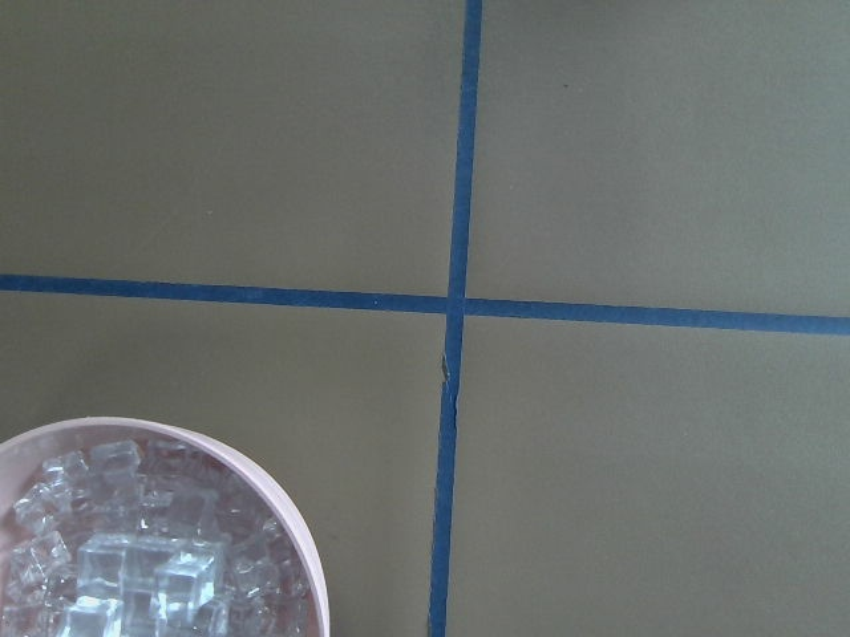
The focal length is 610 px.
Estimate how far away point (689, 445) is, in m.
0.352
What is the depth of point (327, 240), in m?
0.370
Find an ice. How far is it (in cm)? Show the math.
Position in the image: (93, 617)
Endpoints: (63, 616), (121, 616)
Span in the image = 121 - 63 = 58 px
Actual span ~ 3.0 cm
Depth = focal length * actual span / span in the image = 610 * 3.0 / 58 = 31.6 cm
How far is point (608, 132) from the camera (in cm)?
36.4
